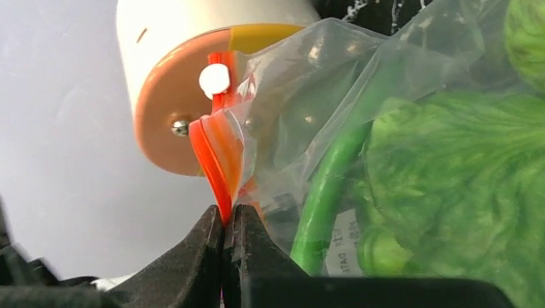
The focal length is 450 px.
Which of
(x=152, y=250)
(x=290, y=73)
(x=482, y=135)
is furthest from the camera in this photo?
(x=152, y=250)

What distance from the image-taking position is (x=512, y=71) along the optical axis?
0.283 metres

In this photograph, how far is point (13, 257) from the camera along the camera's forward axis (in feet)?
0.647

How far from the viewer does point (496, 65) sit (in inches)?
11.28

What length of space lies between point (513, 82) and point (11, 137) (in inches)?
26.68

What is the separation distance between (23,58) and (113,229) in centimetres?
31.7

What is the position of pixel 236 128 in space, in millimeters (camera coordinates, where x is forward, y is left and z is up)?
(186, 15, 10)

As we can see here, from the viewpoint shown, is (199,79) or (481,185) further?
(199,79)

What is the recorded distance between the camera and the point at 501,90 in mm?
275

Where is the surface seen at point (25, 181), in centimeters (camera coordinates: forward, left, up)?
(69.6, 39.6, -4.4)

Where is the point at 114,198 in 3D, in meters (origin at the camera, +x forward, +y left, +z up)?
(0.763, 0.275, -0.078)

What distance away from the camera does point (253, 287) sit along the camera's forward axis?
3.5 centimetres

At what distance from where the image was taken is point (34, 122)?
684mm

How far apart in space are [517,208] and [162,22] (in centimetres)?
34.0

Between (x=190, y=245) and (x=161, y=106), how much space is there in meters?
0.358

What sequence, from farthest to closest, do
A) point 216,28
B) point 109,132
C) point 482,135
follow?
point 109,132
point 216,28
point 482,135

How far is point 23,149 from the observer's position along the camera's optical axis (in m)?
0.684

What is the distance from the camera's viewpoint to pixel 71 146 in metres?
0.715

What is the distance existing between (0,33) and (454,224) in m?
0.670

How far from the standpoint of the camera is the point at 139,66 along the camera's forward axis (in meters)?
0.440

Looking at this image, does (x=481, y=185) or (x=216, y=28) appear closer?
(x=481, y=185)

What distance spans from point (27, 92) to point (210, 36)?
418 millimetres

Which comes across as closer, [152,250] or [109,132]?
[109,132]
